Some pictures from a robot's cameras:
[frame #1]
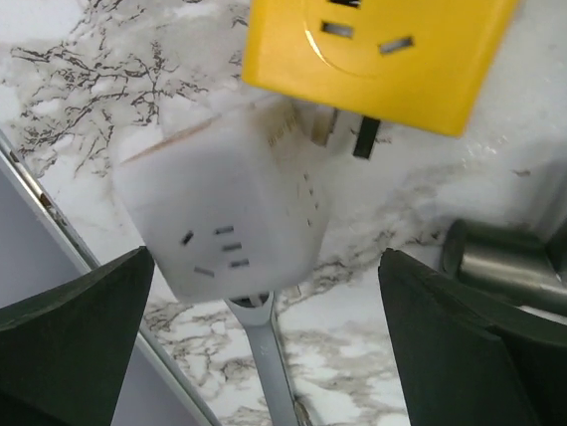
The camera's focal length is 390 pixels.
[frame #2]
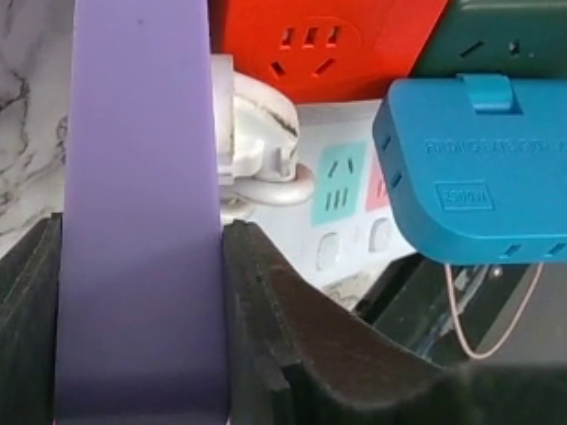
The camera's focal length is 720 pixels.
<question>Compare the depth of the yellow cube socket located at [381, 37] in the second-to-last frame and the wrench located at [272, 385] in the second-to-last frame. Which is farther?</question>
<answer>The wrench is the farther one.</answer>
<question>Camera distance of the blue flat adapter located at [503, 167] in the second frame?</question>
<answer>Looks like 0.202 m.</answer>
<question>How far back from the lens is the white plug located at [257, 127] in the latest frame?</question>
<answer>That's 0.175 m.</answer>
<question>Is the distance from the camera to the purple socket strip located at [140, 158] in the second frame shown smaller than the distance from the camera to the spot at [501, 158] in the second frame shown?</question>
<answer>yes</answer>
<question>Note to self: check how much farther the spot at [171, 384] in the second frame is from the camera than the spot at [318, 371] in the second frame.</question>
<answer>Around 0.049 m deeper.</answer>
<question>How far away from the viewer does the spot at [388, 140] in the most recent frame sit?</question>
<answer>Maybe 0.211 m.</answer>
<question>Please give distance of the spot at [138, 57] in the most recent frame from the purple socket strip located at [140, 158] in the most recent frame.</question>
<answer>My estimate is 0.025 m.</answer>
